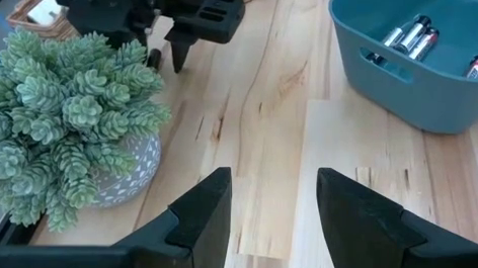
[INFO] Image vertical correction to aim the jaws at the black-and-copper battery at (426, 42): up
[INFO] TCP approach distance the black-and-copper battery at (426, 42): 8.6 inches
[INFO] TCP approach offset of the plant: 3.3 inches
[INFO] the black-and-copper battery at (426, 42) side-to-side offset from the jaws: 6.3 inches to the right
